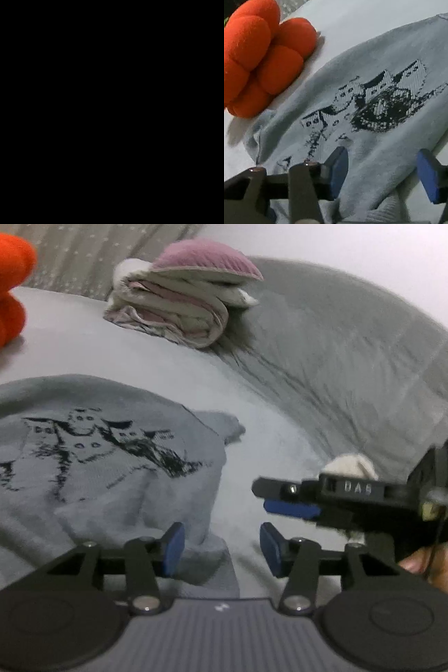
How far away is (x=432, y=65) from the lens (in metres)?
0.28

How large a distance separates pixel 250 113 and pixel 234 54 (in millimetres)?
162

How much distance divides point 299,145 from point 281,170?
4.7 centimetres

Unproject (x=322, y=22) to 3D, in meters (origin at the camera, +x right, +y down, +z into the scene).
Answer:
(-0.051, -0.286, 0.781)

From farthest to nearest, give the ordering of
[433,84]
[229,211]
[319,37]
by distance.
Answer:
[319,37]
[433,84]
[229,211]

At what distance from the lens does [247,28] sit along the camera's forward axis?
473 millimetres

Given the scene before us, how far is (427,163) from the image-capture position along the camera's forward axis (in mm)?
106

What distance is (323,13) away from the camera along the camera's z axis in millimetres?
858

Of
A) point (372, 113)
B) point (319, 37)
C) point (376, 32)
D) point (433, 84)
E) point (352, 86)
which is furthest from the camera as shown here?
point (319, 37)

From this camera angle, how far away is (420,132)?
221mm

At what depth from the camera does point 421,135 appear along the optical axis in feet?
0.72

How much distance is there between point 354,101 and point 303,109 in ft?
0.33

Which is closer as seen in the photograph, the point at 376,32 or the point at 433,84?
the point at 433,84

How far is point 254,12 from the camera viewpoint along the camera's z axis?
0.50 m

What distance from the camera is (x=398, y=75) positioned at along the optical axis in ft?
1.04

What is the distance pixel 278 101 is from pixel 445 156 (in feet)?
1.41

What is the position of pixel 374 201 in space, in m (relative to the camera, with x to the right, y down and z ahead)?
(0.032, 0.079, 0.213)

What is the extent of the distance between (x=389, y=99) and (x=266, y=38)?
0.33 metres

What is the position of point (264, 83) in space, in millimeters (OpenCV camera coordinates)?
(-158, -59, 541)

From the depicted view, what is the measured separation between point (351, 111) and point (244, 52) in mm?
273

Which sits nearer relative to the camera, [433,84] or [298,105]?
[433,84]

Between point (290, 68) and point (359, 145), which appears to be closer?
point (359, 145)

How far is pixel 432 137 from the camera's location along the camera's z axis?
21.3cm
